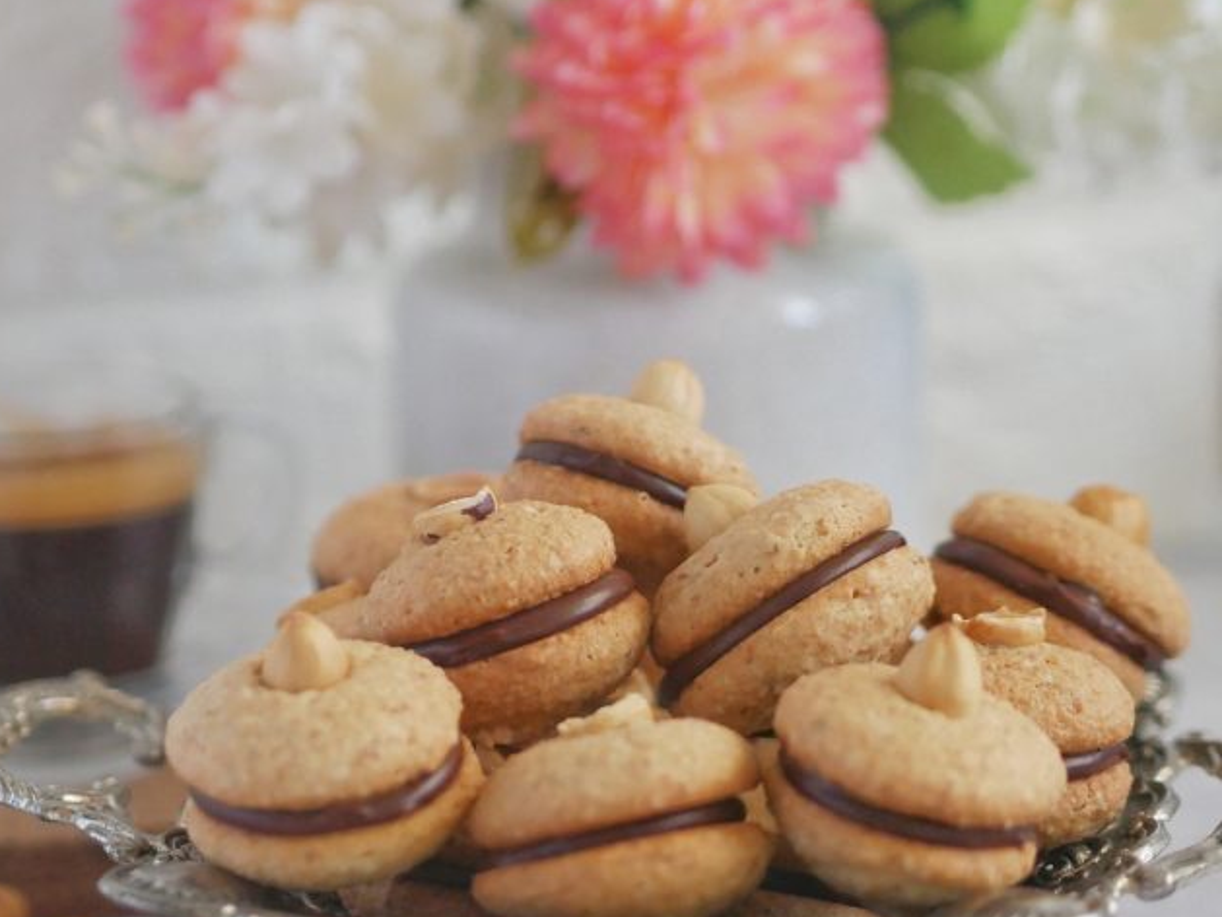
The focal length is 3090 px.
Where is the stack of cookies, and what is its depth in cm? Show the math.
Pixel: (680, 688)
Edge pixels: (175, 719), (1186, 642)
Span in pixels = √((1186 - 175)² + (719 - 642)²) = 1014 px
Physical span ≈ 14.7 cm
Depth = focal length · physical span / span in pixels = 3090 · 14.7 / 1014 = 44.8 cm
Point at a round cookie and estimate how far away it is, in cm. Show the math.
Pixel: (321, 762)
Edge pixels: (169, 762), (473, 758)
Span in pixels = √((473 - 169)² + (762 - 758)²) = 304 px
Physical span ≈ 4.2 cm
Depth = focal length · physical span / span in pixels = 3090 · 4.2 / 304 = 42.7 cm
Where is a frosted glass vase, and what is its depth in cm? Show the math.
Pixel: (737, 329)
Edge pixels: (399, 340), (919, 368)
Span in pixels = √((919 - 399)² + (368 - 340)²) = 521 px
Physical span ≈ 10.1 cm
Depth = focal length · physical span / span in pixels = 3090 · 10.1 / 521 = 59.9 cm
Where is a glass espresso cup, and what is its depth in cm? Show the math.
Pixel: (41, 513)
Edge pixels: (37, 677), (45, 366)
Span in pixels = √((45 - 37)² + (677 - 366)²) = 311 px
Physical span ≈ 6.0 cm
Depth = focal length · physical span / span in pixels = 3090 · 6.0 / 311 = 59.6 cm
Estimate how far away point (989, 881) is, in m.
0.425
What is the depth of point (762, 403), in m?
0.592
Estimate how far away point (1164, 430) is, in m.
0.769
